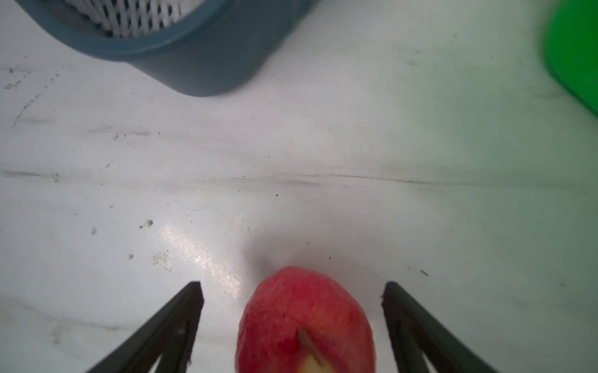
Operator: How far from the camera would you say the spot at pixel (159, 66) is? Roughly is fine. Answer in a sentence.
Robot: In camera coordinates, the spot at pixel (159, 66) has a depth of 0.09 metres.
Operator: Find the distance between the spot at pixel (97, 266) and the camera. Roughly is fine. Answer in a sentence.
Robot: The z-distance from the camera to the spot at pixel (97, 266) is 0.14 metres.
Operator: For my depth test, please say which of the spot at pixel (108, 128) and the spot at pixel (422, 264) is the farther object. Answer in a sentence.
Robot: Between the spot at pixel (108, 128) and the spot at pixel (422, 264), the object deeper in the scene is the spot at pixel (108, 128).
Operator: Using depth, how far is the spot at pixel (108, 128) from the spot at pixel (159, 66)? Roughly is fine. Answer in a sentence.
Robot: A string stretched from the spot at pixel (108, 128) to the spot at pixel (159, 66) would measure 0.09 metres.
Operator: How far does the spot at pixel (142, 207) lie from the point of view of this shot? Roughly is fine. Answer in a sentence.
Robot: In camera coordinates, the spot at pixel (142, 207) has a depth of 0.14 metres.
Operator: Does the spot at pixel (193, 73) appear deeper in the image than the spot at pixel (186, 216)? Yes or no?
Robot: No
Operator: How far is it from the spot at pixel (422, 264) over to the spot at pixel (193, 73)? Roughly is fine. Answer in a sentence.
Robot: The direct distance between the spot at pixel (422, 264) and the spot at pixel (193, 73) works out to 0.16 metres.
